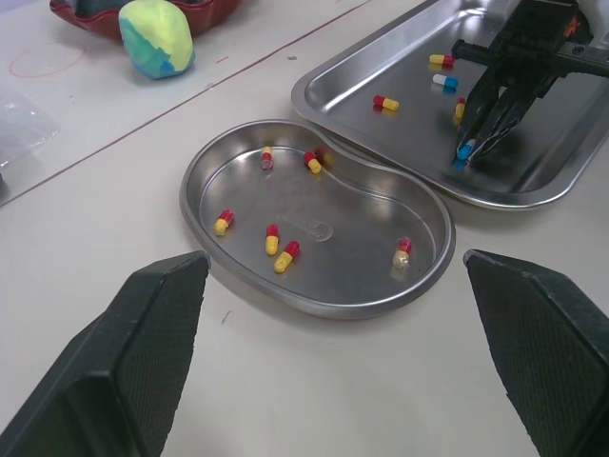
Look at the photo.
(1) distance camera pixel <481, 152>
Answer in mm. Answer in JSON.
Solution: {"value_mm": 265}
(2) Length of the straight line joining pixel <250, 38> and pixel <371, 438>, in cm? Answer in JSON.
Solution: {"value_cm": 40.4}
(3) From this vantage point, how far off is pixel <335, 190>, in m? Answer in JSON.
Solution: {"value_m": 0.255}
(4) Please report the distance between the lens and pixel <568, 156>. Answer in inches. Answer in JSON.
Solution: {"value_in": 9.3}
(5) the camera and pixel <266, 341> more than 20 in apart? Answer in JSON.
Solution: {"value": false}
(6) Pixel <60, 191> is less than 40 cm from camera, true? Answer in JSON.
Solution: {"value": true}
